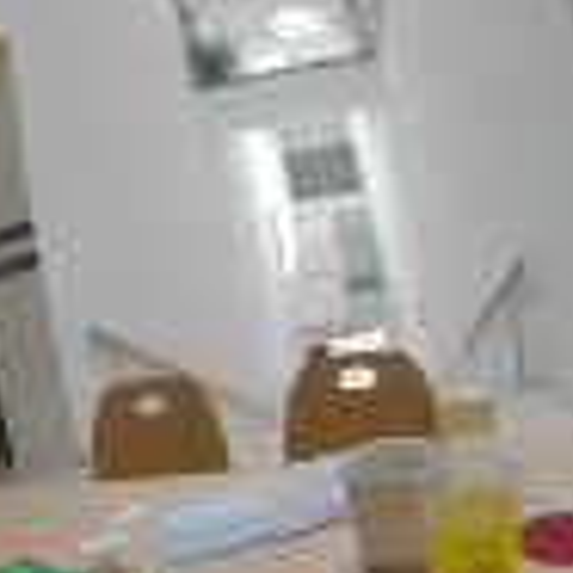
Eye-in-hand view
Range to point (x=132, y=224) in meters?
Somewhere near 4.50 m.

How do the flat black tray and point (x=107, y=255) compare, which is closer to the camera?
I'd need a view that shows the flat black tray, and this one doesn't.

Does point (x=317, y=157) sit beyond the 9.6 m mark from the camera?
no

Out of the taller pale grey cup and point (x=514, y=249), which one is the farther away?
Looks like point (x=514, y=249).

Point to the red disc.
(x=563, y=539)

